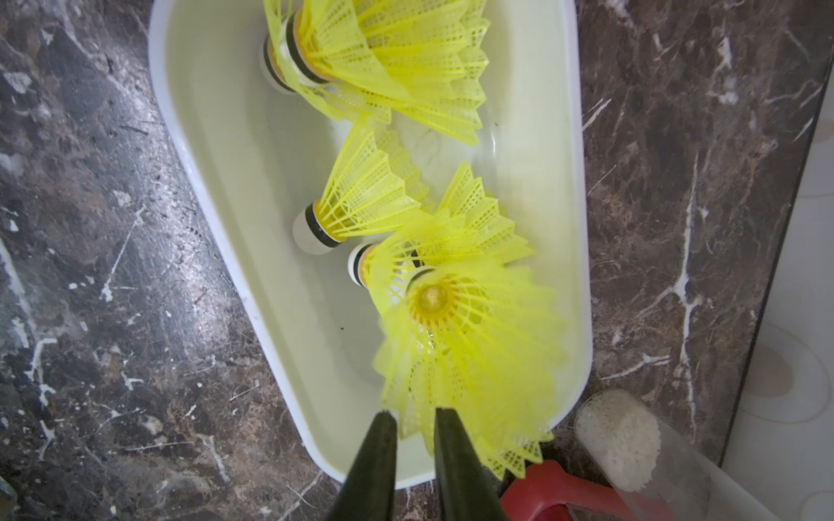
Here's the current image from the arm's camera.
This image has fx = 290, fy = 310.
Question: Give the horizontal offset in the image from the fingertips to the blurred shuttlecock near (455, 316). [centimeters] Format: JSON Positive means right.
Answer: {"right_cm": 1.9}

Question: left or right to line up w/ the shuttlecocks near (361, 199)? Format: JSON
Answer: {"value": "left"}

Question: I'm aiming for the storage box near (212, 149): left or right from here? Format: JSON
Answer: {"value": "left"}

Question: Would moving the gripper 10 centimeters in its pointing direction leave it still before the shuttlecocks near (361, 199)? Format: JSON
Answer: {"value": false}

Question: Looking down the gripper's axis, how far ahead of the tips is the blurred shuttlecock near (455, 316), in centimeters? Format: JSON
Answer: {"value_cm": 5.8}

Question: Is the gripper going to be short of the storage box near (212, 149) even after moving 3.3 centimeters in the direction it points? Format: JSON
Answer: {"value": true}

